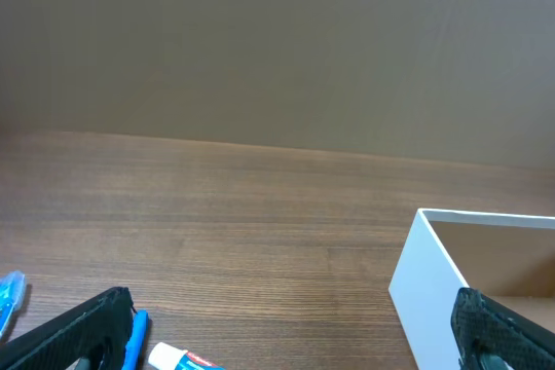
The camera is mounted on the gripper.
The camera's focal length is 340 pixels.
left/right shift for the blue toothbrush at (4, 293) - Left: 9.2 inches.
fingertip plane to the blue toothbrush at (4, 293) - 5.2 inches.
